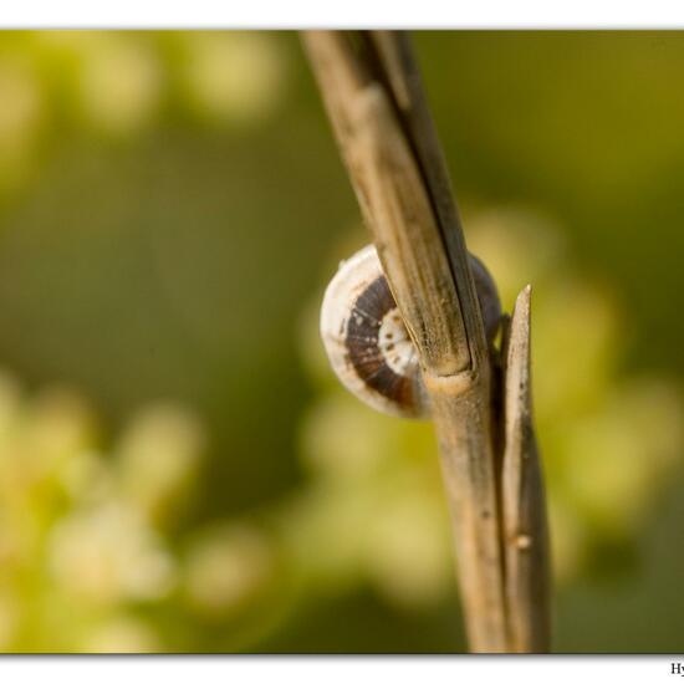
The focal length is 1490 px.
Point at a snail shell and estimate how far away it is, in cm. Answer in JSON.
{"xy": [383, 335], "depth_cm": 10.5}
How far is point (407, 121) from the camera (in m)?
0.080
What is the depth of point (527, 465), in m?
0.100
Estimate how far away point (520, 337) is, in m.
0.090
